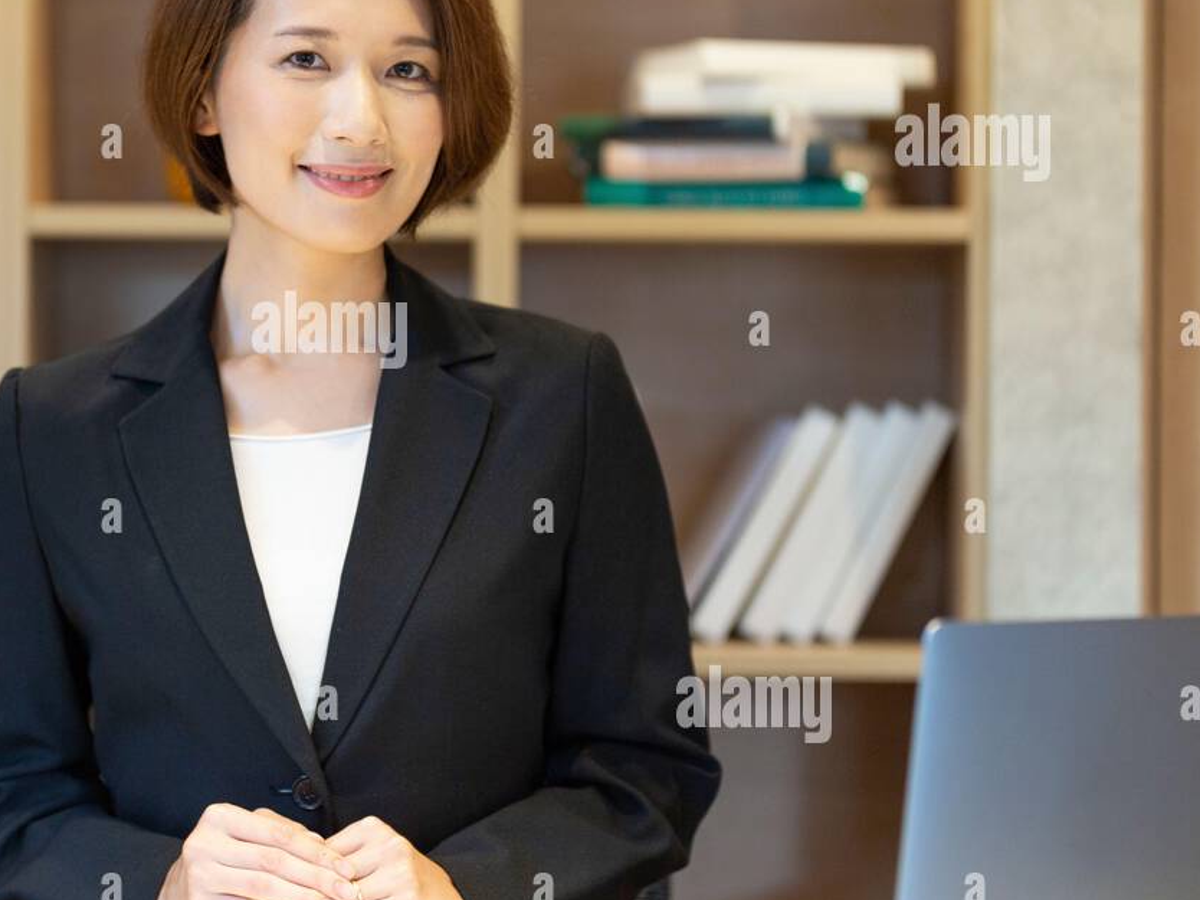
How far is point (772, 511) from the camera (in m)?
2.646
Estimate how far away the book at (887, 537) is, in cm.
264.5
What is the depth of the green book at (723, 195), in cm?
258.0
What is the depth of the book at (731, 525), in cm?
270.3
